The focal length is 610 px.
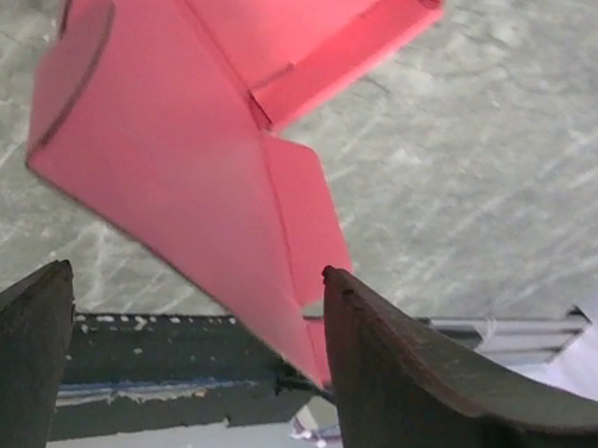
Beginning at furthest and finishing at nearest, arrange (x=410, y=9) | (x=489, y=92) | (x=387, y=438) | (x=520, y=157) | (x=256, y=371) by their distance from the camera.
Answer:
(x=256, y=371), (x=520, y=157), (x=489, y=92), (x=410, y=9), (x=387, y=438)

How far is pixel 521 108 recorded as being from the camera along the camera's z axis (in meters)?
0.35

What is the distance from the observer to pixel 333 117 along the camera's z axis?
287 mm

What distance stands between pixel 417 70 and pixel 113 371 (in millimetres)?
237

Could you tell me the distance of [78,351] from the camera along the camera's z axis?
32.1 cm

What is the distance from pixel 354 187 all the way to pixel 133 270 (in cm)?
12.6

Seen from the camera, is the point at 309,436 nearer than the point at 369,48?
No

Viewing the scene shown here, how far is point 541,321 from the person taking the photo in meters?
0.62

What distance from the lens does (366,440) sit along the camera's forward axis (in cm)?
10.9

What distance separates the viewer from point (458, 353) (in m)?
0.10

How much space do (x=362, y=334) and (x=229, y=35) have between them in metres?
0.15

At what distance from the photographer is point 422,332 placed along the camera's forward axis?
0.342 ft

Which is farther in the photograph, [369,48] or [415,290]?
[415,290]

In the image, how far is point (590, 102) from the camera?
38.2cm

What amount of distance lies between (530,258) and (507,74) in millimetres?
217

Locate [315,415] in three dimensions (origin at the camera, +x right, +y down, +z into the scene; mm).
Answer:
(11, 158, 510)

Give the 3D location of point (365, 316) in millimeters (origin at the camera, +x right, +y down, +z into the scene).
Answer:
(11, 17, 112)

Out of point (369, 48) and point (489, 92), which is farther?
point (489, 92)

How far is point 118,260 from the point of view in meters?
0.29

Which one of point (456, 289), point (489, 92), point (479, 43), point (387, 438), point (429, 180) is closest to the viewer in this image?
point (387, 438)

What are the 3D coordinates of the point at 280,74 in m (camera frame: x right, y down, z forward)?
(-0.008, -0.062, 0.248)

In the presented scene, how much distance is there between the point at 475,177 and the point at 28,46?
0.899 feet

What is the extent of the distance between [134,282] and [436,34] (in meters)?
0.19
